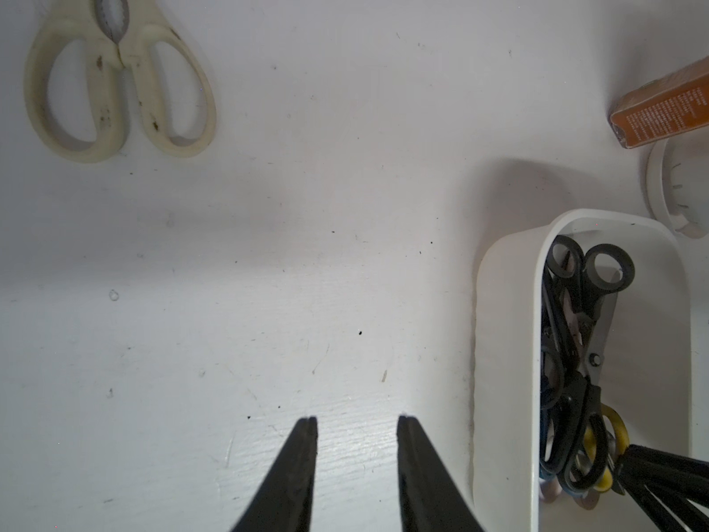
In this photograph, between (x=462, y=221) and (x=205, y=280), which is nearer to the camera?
(x=205, y=280)

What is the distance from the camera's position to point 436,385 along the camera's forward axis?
0.228 m

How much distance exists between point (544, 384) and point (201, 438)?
242 mm

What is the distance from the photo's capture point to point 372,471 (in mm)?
210

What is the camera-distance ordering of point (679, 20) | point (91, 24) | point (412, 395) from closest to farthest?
point (91, 24) → point (412, 395) → point (679, 20)

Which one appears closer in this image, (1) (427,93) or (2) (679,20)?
(1) (427,93)

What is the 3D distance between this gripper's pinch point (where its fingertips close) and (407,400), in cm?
13.6

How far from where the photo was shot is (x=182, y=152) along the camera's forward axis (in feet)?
0.550

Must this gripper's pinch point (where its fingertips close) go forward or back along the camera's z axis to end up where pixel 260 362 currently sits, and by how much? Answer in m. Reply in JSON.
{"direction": "forward", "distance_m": 0.090}

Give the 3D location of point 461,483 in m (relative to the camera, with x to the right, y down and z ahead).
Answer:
(0.084, 0.159, 0.235)

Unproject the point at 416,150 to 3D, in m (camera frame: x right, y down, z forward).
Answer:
(0.047, -0.083, 0.224)

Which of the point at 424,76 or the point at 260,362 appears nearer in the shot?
the point at 260,362

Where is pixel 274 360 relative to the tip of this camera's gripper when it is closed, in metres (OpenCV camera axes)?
(-0.052, 0.007, 0.093)

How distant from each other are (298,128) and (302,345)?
133 mm

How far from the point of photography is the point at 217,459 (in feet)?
0.585

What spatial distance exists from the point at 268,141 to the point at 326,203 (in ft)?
0.167

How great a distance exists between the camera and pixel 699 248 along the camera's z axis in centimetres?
35.4

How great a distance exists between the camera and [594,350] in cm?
22.8

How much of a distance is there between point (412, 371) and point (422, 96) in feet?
0.639

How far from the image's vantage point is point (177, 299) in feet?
0.565

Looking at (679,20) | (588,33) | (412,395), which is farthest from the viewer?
(679,20)

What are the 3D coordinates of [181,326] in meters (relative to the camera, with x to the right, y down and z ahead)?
(-0.099, 0.032, 0.173)

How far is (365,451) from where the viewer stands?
20.8cm

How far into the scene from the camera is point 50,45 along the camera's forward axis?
5.90 inches

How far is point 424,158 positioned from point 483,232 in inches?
3.00

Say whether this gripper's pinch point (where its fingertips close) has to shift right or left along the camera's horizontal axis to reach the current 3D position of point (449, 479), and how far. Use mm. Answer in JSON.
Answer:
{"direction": "right", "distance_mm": 21}

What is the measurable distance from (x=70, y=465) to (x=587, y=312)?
345 millimetres
